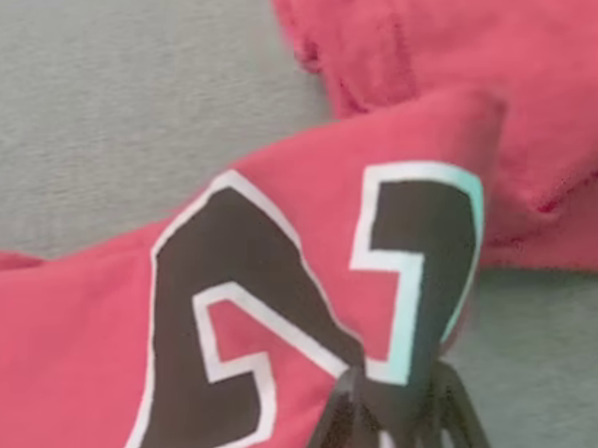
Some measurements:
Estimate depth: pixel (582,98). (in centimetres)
about 16.7 cm
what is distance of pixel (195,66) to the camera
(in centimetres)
about 28.3 cm
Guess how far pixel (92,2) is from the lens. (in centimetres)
about 34.6 cm
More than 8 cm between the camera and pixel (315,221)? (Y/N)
Y
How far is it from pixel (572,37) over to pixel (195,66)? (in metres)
about 0.148 m
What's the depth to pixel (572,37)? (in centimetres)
about 18.0 cm
